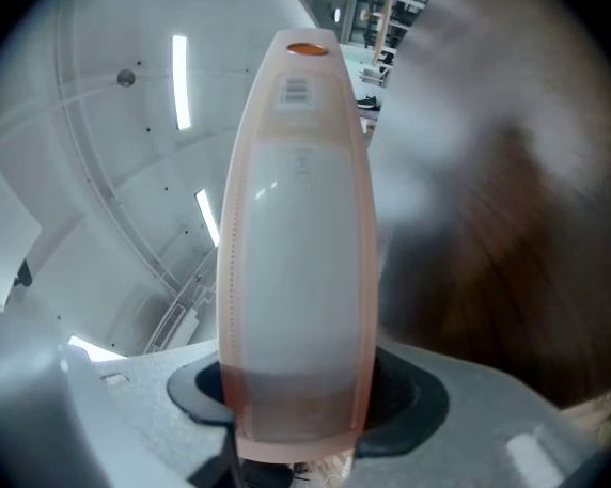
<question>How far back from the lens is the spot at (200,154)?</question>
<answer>291 cm</answer>
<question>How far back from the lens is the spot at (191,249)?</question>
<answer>350 cm</answer>
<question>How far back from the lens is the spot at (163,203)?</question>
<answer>240 cm</answer>
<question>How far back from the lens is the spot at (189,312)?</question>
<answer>271 cm</answer>
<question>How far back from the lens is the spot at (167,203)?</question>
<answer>247 cm</answer>
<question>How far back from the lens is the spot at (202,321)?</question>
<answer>300 cm</answer>
